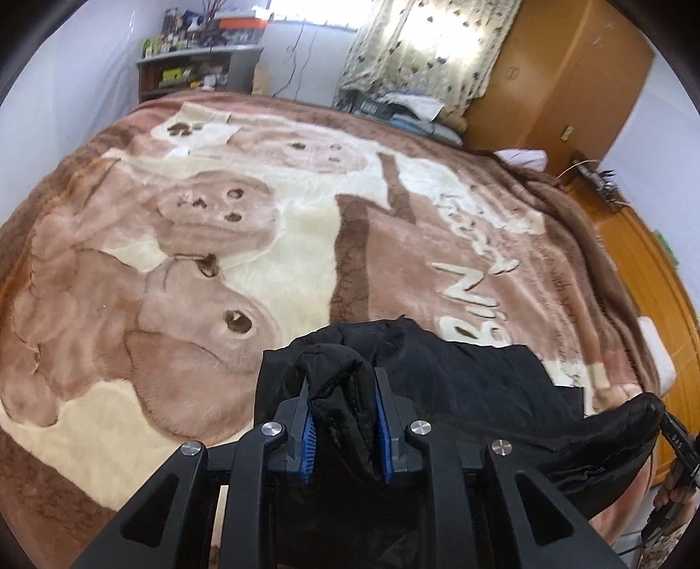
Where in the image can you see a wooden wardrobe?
(555, 74)

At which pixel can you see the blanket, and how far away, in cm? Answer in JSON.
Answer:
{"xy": [284, 245], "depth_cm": 42.3}

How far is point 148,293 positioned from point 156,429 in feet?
0.619

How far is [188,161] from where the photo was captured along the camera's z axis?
48.0 cm

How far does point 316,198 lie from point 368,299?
24.7cm

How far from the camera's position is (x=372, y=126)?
894 mm

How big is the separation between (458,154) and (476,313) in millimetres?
880

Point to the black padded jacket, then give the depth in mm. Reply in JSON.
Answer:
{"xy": [459, 394], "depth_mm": 269}

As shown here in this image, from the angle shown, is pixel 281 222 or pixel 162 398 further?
pixel 281 222

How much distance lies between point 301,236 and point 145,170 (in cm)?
42.3

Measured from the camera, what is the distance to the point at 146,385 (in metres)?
0.246

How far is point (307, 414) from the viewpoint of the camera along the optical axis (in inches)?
3.49

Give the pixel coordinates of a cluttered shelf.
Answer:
(201, 74)

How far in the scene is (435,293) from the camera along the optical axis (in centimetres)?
46.8

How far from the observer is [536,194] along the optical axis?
0.774 metres

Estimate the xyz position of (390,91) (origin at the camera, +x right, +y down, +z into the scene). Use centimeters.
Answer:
(28.3, -140.0, 134.2)

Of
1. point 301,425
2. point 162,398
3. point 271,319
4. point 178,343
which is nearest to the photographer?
point 301,425

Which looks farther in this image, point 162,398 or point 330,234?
point 330,234

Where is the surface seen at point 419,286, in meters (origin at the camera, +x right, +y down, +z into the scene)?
(0.127, -0.032, 0.463)

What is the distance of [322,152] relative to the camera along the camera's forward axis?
66.1 cm

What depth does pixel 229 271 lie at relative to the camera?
368 mm
